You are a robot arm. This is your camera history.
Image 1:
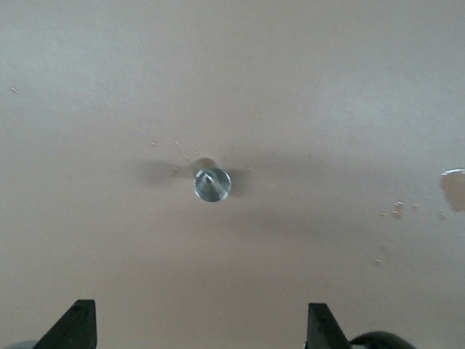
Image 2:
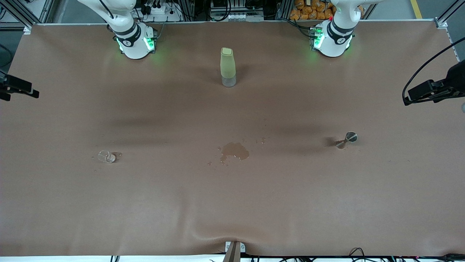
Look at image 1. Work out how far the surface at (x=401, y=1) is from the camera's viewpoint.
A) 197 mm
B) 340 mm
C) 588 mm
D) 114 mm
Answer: C) 588 mm
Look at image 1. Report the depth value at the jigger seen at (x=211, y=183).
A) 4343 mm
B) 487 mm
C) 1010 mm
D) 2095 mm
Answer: B) 487 mm
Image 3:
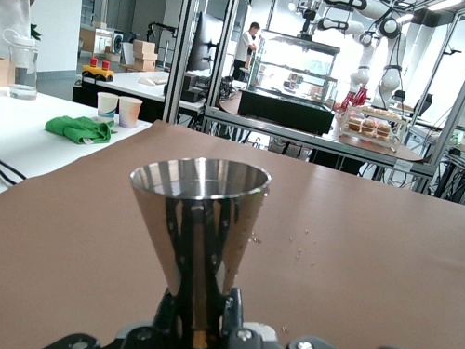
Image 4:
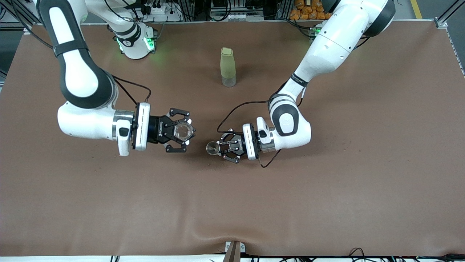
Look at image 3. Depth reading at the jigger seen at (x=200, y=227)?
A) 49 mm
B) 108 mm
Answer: B) 108 mm
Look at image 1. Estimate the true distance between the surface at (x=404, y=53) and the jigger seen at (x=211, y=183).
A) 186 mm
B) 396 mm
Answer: B) 396 mm
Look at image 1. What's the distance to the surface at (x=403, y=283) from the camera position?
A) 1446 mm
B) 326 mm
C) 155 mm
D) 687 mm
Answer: D) 687 mm
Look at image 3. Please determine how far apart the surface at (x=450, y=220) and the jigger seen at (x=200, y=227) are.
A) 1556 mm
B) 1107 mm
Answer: B) 1107 mm
